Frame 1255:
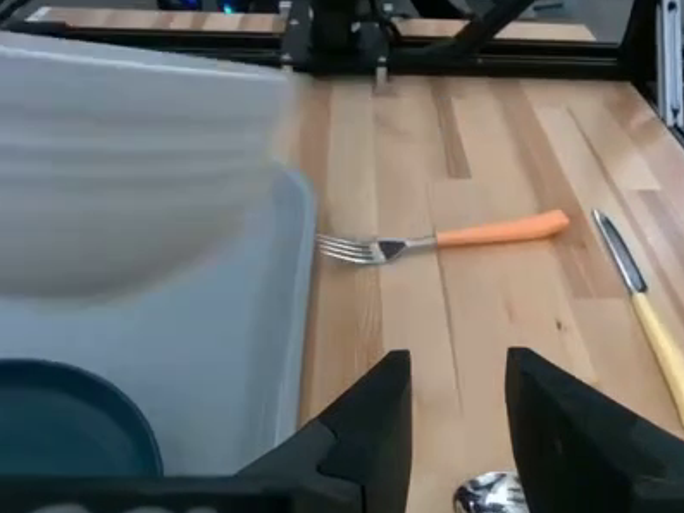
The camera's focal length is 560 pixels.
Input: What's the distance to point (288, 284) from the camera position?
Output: 389 mm
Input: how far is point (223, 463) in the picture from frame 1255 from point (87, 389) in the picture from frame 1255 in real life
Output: 80 mm
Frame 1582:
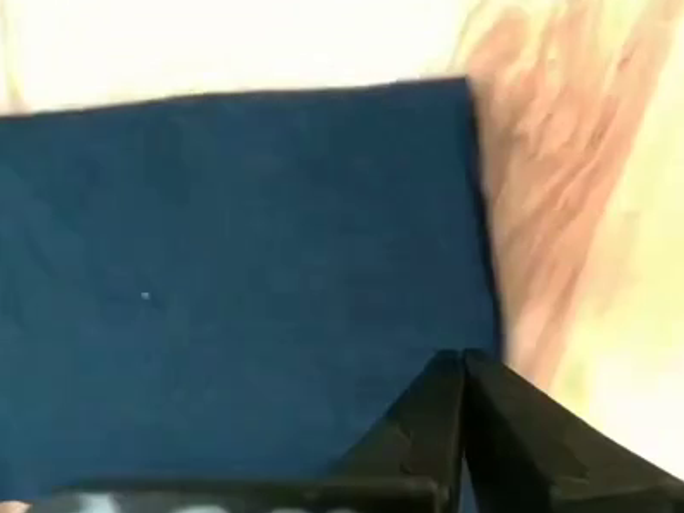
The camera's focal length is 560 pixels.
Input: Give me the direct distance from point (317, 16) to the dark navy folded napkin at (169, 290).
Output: 76 mm
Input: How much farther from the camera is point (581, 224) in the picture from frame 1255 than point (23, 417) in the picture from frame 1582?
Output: 267 mm
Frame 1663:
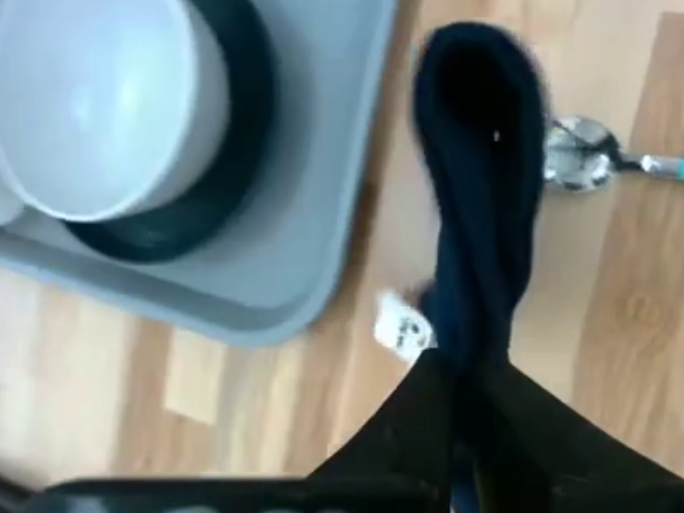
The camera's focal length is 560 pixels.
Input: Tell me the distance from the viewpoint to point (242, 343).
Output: 359 mm
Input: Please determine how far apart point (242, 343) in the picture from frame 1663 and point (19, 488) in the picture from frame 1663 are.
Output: 263 mm
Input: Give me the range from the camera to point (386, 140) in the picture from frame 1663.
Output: 337 mm
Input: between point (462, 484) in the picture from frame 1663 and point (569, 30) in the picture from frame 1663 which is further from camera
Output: Point (569, 30) in the picture from frame 1663
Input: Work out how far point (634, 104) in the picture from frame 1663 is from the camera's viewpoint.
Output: 277 mm
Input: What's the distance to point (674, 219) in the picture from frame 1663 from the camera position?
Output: 270 mm
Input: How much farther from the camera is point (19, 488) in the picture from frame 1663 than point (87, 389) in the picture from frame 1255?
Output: 170 mm
